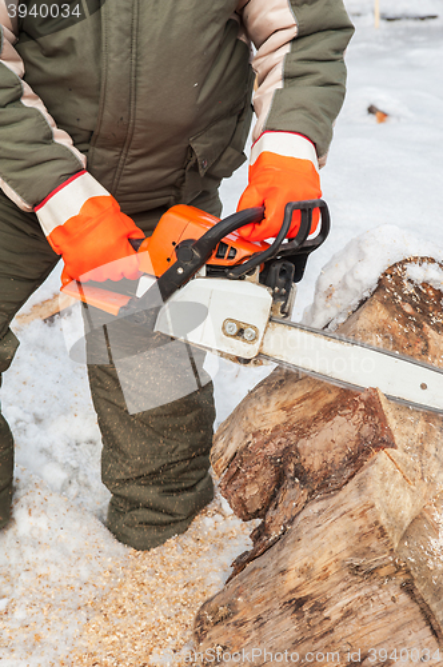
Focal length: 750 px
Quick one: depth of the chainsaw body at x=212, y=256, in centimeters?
114.0
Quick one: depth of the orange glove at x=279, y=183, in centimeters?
116.8
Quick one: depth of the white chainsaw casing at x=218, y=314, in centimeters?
114.6
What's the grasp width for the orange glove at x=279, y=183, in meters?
0.114
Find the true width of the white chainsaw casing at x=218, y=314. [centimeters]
10.9
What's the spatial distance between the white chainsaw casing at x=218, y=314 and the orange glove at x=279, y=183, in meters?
0.225
